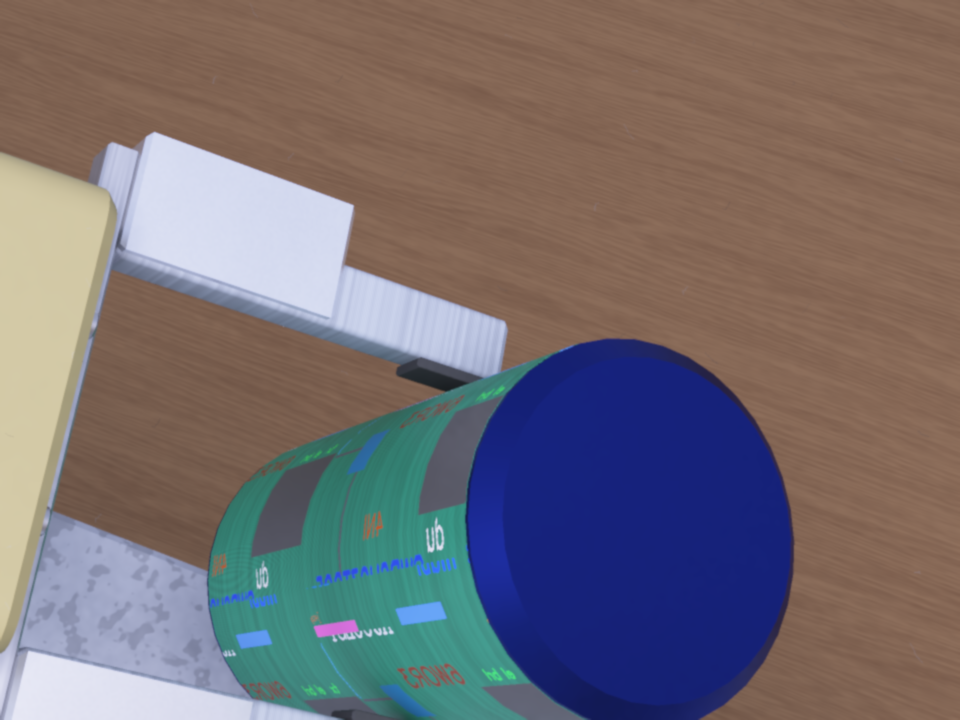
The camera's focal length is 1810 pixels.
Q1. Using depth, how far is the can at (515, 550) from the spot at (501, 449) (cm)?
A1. 1.6 centimetres

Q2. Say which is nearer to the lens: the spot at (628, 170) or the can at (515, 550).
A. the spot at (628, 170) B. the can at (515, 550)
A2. B

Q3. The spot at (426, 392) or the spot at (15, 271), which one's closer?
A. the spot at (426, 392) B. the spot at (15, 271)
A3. B

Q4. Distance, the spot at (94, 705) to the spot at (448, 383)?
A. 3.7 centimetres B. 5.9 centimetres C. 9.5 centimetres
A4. C

